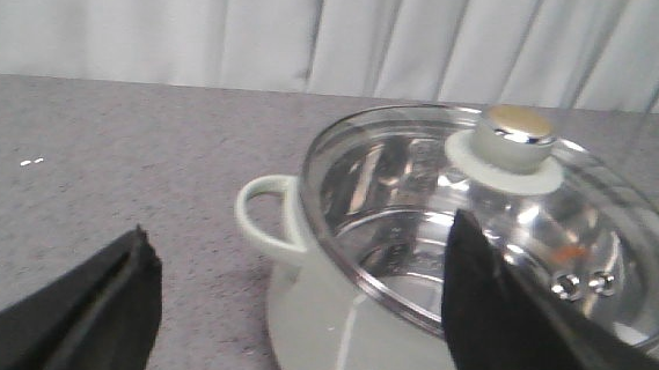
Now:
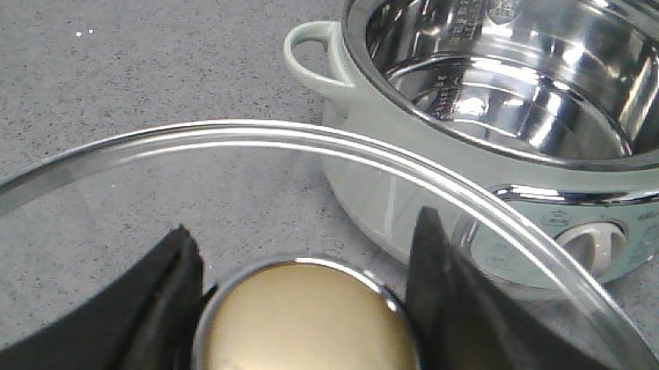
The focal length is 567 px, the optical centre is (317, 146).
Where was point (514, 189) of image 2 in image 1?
out of view
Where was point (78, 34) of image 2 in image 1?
[24, 162]
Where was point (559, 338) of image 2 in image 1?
on the gripper
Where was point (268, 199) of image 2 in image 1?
[205, 362]
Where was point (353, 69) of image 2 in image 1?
[306, 231]
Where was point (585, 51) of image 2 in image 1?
[541, 212]
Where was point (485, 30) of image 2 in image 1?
[441, 185]
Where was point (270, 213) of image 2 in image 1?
out of view
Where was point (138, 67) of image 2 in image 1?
[83, 201]
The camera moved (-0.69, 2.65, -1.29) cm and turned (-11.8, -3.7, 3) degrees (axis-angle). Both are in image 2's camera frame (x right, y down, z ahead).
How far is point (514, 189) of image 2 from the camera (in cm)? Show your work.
Same point in image 1: out of view, so can't triangulate
Depth by eye ≈ 28.6 cm
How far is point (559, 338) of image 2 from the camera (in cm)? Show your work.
Same point in image 1: it moves with the camera, so can't triangulate
Depth by eye ≈ 8.2 cm
